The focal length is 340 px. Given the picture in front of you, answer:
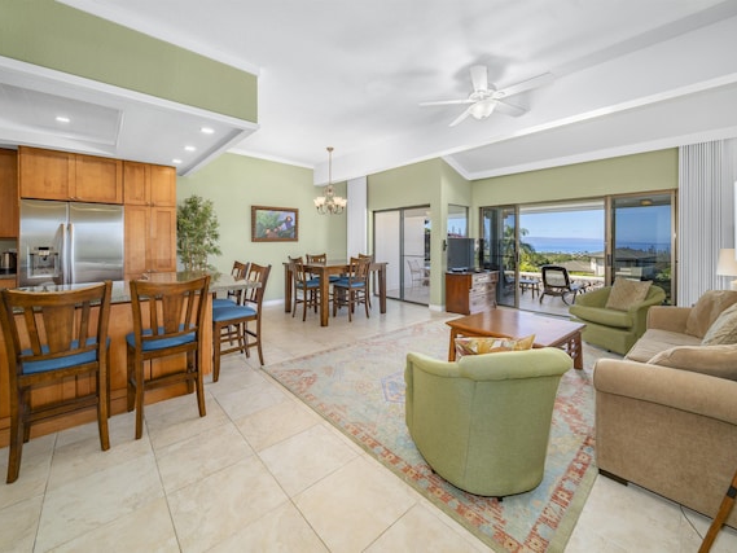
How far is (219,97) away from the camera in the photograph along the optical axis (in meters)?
3.37

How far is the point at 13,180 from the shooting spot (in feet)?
14.8

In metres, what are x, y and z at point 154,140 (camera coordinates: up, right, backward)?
(1.58, -2.46, -4.05)

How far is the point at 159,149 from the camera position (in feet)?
14.4

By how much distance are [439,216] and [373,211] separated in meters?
2.03

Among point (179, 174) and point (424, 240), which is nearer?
point (179, 174)

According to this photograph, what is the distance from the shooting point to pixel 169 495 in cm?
179

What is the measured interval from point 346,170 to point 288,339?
12.5 feet

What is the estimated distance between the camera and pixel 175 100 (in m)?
3.11

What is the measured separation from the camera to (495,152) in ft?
18.6

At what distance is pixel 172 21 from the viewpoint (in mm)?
2888

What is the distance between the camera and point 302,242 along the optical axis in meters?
7.54

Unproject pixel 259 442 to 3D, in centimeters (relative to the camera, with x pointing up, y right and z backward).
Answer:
(-108, -70, -224)

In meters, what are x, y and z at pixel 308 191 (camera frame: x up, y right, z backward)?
(1.91, -1.30, -7.60)

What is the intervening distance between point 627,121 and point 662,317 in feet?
8.97

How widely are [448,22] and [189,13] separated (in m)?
2.10

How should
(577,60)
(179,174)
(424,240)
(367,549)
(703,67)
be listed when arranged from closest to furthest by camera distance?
(367,549) → (703,67) → (577,60) → (179,174) → (424,240)

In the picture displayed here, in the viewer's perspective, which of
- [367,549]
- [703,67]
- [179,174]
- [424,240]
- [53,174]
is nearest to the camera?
[367,549]

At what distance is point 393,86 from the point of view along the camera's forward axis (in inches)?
154

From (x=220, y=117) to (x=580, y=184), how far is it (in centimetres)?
527

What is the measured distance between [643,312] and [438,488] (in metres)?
3.38

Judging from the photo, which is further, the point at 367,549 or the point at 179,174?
the point at 179,174
